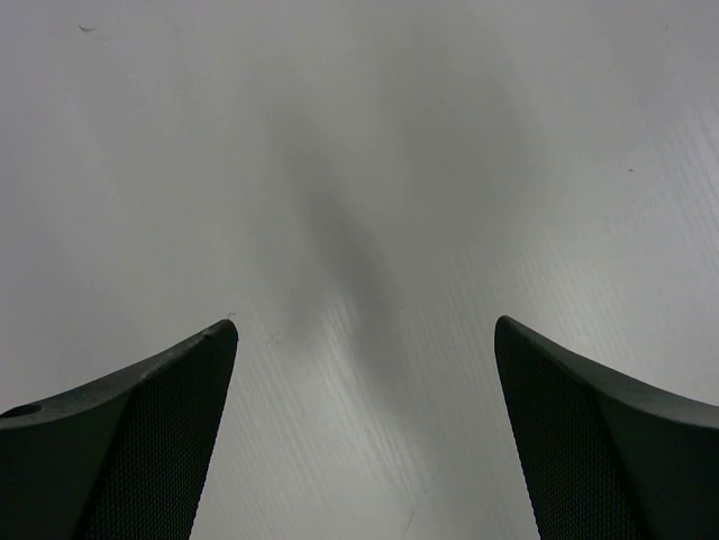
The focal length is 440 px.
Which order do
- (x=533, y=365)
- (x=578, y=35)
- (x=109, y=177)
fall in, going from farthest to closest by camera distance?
(x=109, y=177) > (x=578, y=35) > (x=533, y=365)

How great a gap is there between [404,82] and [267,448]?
0.696ft

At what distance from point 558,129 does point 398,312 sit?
4.92 inches

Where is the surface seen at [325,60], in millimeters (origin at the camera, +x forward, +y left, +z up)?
(230, 21, 111)

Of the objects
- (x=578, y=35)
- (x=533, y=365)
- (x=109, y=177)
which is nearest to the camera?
(x=533, y=365)

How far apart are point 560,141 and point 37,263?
296 millimetres

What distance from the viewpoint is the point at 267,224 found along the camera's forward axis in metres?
0.24

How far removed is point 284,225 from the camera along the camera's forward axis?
0.24 m

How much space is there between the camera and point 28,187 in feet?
0.81

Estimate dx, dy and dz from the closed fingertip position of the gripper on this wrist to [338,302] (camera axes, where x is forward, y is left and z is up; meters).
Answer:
(0.089, 0.013, 0.002)

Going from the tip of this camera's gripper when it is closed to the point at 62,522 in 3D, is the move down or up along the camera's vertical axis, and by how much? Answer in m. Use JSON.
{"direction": "down", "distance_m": 0.021}

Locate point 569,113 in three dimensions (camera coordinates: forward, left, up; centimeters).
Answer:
(22.2, -10.3, 8.1)

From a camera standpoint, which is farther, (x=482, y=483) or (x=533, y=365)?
(x=482, y=483)

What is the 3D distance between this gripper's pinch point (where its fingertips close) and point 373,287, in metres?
0.09

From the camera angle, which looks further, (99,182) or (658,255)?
(99,182)

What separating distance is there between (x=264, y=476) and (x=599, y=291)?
0.21 m

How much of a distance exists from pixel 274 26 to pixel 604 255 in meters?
0.21

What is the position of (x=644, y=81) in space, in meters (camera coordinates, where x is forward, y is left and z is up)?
(0.219, -0.140, 0.096)

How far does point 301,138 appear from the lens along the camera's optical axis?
0.768 ft

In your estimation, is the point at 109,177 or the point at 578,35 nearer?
the point at 578,35

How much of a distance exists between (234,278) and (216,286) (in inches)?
0.44

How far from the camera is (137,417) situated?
0.09 meters

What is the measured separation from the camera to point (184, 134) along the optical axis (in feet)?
0.78

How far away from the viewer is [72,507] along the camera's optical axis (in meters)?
0.07

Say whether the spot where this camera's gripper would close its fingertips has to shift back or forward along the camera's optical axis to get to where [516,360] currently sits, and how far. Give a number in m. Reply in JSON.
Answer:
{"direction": "back", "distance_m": 0.022}

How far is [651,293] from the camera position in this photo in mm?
225

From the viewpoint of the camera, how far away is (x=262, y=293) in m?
0.24
